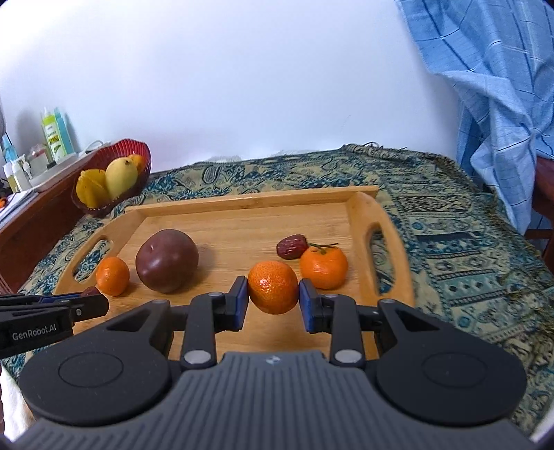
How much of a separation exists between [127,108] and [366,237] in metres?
0.730

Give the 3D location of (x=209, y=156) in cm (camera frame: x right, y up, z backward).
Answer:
(-17.7, 17.7, -67.3)

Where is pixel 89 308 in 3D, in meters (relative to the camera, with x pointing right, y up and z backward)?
(-0.138, -0.065, -0.148)

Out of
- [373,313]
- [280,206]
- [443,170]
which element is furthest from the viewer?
[443,170]

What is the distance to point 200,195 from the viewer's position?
16.94 inches

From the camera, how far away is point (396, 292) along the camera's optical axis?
6.41 inches

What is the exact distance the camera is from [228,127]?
2.045ft

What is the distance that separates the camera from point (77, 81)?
0.566 metres

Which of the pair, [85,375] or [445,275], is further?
[445,275]

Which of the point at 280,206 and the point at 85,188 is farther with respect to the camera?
the point at 85,188

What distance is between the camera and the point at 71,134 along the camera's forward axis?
673 mm

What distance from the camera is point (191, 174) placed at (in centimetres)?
48.0

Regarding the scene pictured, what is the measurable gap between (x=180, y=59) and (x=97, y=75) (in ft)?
1.006

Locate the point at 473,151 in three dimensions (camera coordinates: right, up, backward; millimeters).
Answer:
(488, 173, -478)

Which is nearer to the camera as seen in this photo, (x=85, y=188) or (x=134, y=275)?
(x=134, y=275)

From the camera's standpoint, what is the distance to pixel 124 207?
40.7cm

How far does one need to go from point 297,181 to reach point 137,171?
1.086ft

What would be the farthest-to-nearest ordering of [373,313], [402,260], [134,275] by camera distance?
[134,275]
[402,260]
[373,313]

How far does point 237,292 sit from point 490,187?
497mm

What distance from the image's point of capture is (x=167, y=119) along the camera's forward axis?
2.059 ft

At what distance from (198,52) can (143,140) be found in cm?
30.4

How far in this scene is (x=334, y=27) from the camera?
1.487ft

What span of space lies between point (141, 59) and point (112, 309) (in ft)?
2.131
